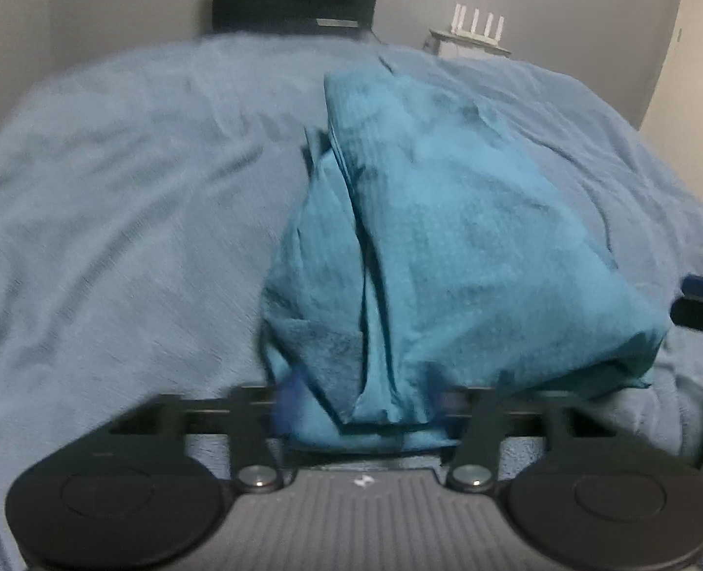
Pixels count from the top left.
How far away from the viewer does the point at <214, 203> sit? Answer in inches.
around 12.0 in
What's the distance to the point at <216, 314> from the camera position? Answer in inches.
around 9.4 in
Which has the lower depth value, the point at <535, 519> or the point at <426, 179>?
the point at <535, 519>
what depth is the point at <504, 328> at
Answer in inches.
around 6.9 in
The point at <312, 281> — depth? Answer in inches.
around 8.2 in
